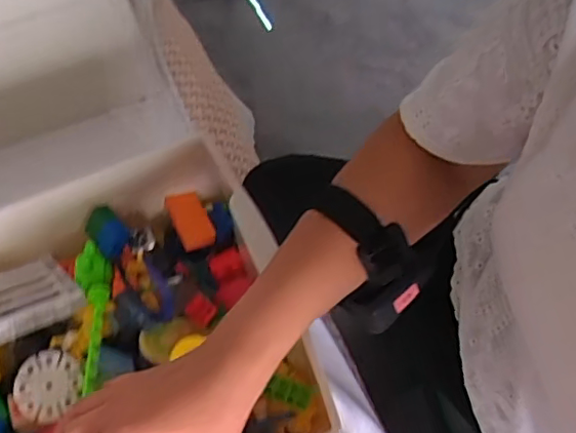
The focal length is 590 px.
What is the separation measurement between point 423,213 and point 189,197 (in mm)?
260

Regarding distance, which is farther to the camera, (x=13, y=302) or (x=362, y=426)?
(x=362, y=426)

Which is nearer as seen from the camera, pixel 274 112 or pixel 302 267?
pixel 302 267

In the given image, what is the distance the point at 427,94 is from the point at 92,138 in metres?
0.56

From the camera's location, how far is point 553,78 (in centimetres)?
28.3

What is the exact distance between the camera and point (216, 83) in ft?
2.84

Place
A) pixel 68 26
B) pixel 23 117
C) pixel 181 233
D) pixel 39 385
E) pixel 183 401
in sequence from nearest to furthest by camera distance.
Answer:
pixel 183 401 < pixel 39 385 < pixel 181 233 < pixel 68 26 < pixel 23 117

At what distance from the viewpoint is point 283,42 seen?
1.44 m

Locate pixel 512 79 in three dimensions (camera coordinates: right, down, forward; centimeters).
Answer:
(11.7, -7.1, 31.0)

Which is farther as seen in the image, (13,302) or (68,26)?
(68,26)

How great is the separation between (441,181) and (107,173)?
11.63 inches

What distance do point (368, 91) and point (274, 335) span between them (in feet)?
3.45

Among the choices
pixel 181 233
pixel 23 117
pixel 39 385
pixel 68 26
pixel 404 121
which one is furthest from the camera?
pixel 23 117

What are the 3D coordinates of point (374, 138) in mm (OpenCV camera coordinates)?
(63, -57, 432)

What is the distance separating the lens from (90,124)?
0.80 meters

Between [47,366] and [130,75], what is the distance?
41.5 centimetres

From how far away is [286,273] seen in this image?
1.280 ft

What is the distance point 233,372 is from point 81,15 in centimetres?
48.1

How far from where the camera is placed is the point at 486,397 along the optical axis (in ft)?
1.55

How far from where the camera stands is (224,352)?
37.6 centimetres

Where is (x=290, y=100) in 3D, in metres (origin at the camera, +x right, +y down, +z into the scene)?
(0.006, -0.265, 1.355)

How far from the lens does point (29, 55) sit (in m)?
0.68

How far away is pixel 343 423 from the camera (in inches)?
22.98
